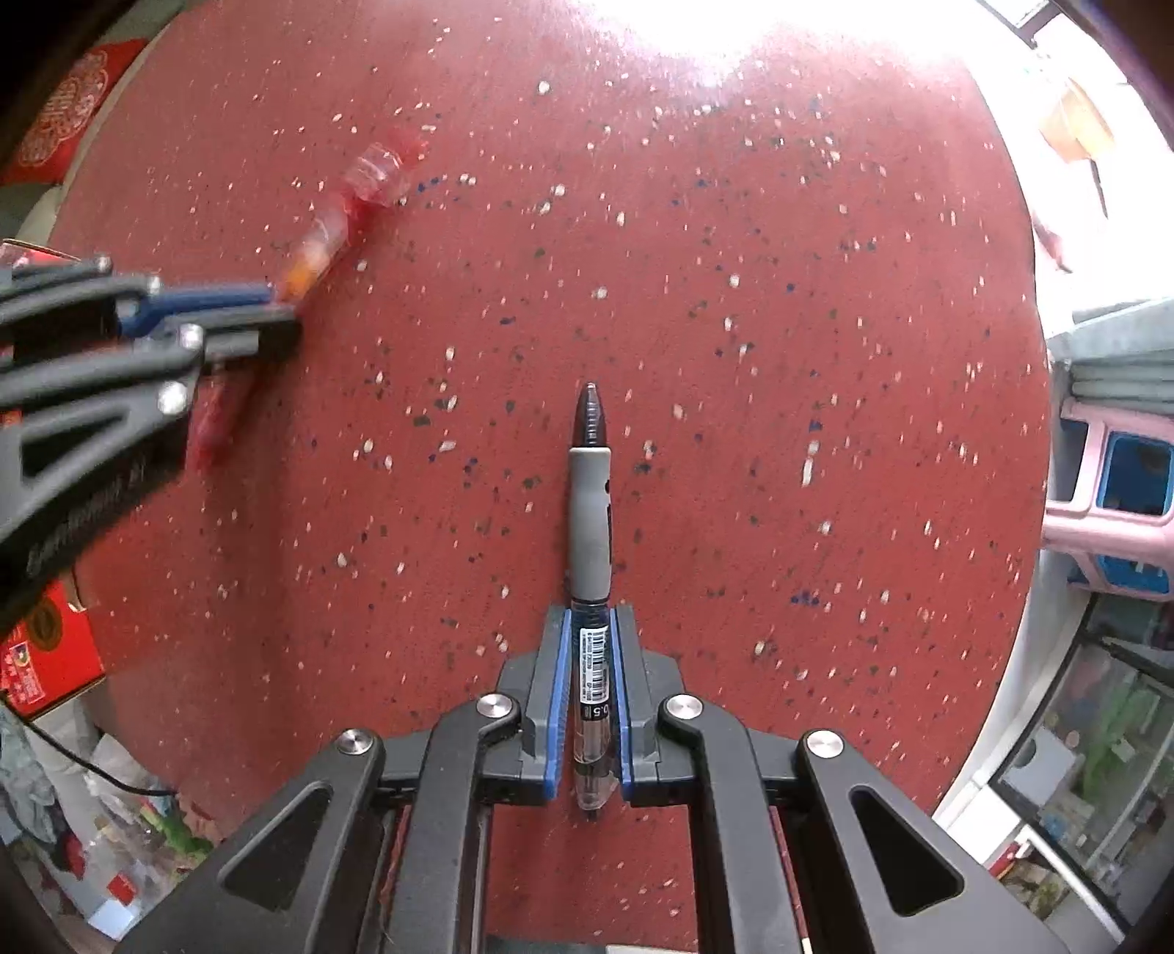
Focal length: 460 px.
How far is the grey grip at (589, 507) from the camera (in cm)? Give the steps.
Real span ≈ 3.8 cm
Edge pixels: (589, 448), (589, 600)
Apparent span = 600 − 448 = 152 px
Distance from the camera = focal length × real span ÷ apparent span = 460 × 3.8 ÷ 152 = 11.5 cm
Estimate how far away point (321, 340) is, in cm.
11.5
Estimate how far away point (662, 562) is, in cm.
11.8
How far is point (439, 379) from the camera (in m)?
0.115
